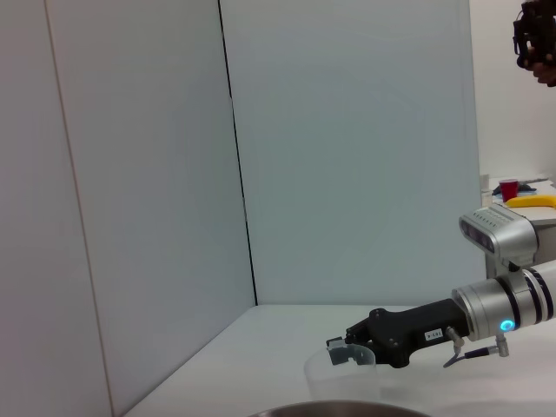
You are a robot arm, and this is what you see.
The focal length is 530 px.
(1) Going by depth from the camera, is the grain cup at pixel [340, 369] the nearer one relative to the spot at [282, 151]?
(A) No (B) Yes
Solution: B
